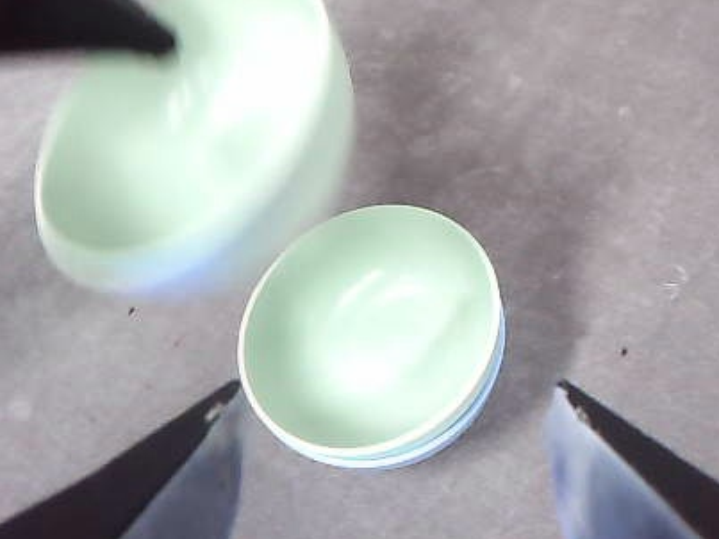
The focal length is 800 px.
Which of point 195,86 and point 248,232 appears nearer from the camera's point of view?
point 248,232

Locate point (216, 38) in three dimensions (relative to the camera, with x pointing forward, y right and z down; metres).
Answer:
(0.405, -0.071, -0.116)

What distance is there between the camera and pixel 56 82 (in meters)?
0.637

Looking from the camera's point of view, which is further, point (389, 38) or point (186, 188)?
point (389, 38)

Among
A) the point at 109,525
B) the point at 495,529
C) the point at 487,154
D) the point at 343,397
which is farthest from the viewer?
the point at 487,154

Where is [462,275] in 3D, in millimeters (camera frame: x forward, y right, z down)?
(417, 54, 3)

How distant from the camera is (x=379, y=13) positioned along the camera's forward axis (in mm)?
596

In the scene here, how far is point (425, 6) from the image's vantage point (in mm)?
588

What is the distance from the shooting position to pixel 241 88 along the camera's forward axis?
0.411m

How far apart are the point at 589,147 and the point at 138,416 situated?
316 millimetres

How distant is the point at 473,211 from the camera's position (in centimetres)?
49.3

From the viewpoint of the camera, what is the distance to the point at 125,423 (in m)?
0.478

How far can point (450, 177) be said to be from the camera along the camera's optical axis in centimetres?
50.9

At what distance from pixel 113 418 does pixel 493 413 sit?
0.221 metres

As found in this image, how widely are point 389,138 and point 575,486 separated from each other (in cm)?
43.6

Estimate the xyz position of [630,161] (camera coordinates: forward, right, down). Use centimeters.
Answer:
(48.0, 16.5, -6.6)

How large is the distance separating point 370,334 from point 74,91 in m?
0.196

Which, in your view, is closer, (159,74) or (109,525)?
(109,525)

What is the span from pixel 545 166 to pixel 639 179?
0.057m

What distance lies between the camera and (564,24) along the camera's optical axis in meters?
0.548

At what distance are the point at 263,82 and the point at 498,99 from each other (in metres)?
0.190

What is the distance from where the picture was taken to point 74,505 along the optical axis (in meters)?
0.091

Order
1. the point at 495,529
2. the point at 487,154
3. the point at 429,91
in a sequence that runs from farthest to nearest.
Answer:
the point at 429,91 > the point at 487,154 > the point at 495,529
